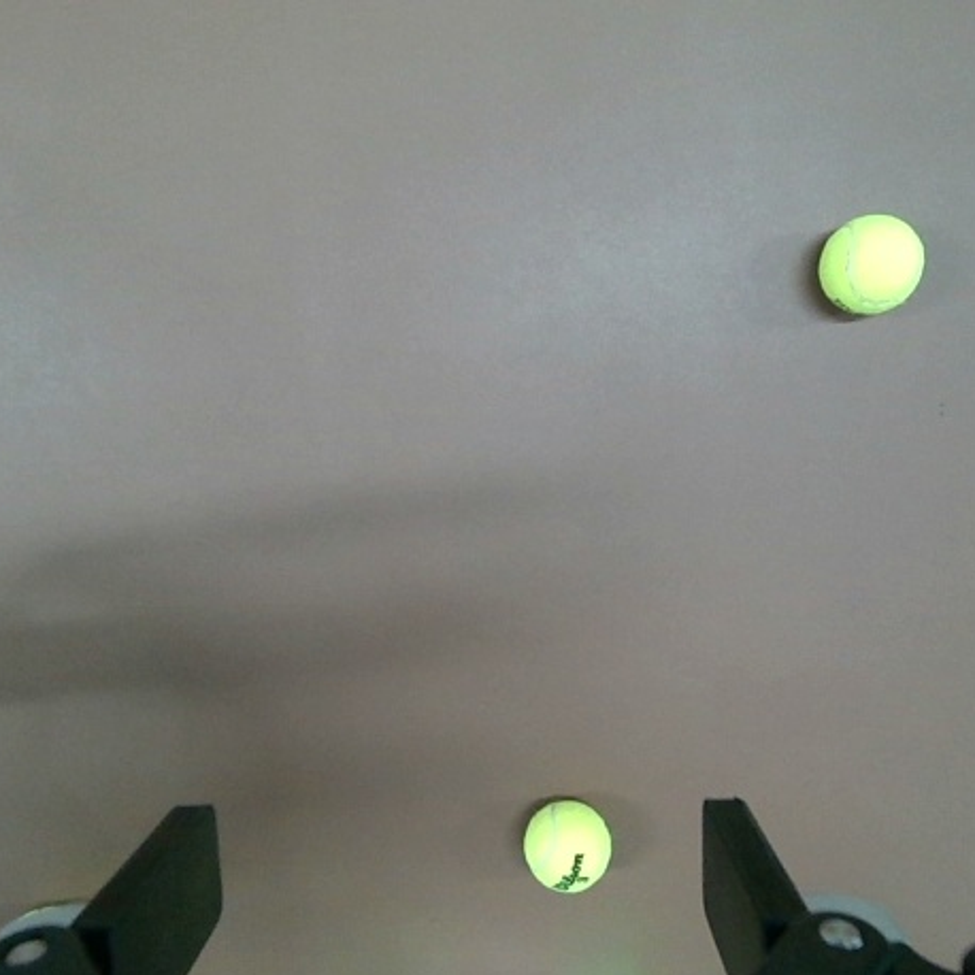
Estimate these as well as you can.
From this photo, how wide is the yellow-green ball seen at (873, 256)? Measure in m. Round it.
=> 0.06
Looking at this photo, what's the depth of the yellow-green ball seen at (873, 256)? Measure in m. Round it.
=> 0.54
